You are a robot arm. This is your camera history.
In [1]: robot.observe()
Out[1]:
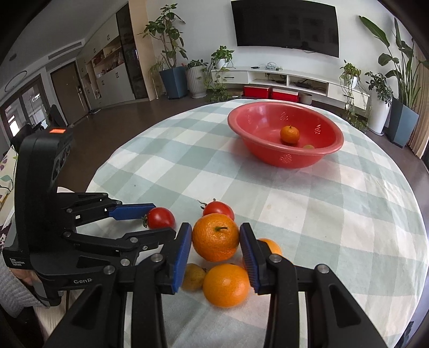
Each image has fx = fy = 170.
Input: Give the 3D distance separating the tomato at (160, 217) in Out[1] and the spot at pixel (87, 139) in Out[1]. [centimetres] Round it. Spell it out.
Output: Two hundred ninety-three centimetres
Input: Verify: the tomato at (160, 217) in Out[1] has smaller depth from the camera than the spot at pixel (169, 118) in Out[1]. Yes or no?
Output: Yes
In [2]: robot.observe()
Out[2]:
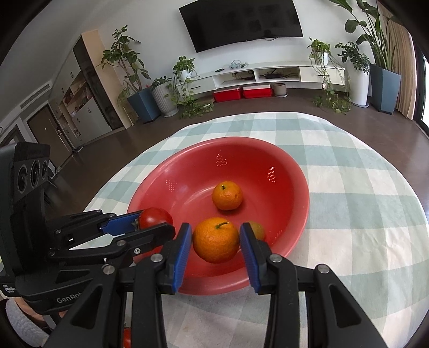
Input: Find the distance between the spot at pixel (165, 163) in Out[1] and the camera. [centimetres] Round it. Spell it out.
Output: Twenty-seven centimetres
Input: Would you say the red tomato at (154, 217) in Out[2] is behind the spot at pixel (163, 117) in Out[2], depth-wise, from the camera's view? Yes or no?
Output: No
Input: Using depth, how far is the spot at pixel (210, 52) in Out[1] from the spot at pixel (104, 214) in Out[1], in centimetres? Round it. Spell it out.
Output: Two hundred fifty-three centimetres
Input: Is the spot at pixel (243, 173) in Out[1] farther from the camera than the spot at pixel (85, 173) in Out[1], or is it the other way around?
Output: The spot at pixel (85, 173) in Out[1]
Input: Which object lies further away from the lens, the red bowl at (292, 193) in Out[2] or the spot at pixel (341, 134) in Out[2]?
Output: The spot at pixel (341, 134) in Out[2]
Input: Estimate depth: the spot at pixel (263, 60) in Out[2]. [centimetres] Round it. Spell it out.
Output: One hundred fifty centimetres
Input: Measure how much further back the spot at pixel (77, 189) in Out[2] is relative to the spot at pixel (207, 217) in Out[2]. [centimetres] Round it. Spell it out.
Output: One hundred fifty-three centimetres
